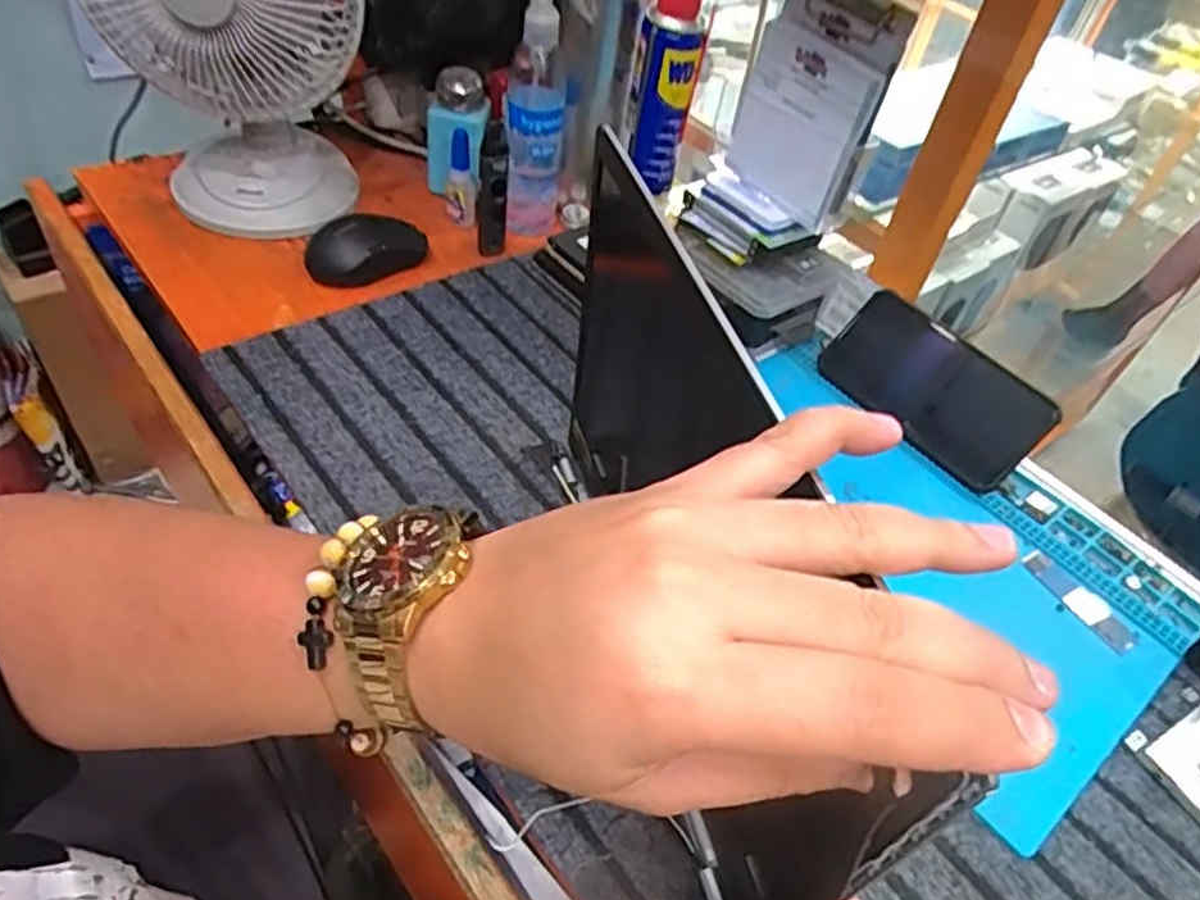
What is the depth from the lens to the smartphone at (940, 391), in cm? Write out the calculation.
Opposite edges: (847, 322), (1025, 458)
Actual size across the line of sight ≈ 16.4 cm
Apparent size = sqrt((1025 - 847)^2 + (458 - 322)^2) = 224 px
Focal length ≈ 790 px
Distance from the camera = focal length * actual size / apparent size = 790 * 16.4 / 224 = 57.8 cm
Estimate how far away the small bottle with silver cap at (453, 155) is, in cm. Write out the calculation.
Opposite edges: (473, 69), (450, 216)
Actual size across the line of sight ≈ 13.2 cm
Apparent size = sqrt((473 - 450)^2 + (216 - 69)^2) = 149 px
Distance from the camera = focal length * actual size / apparent size = 790 * 13.2 / 149 = 70.0 cm
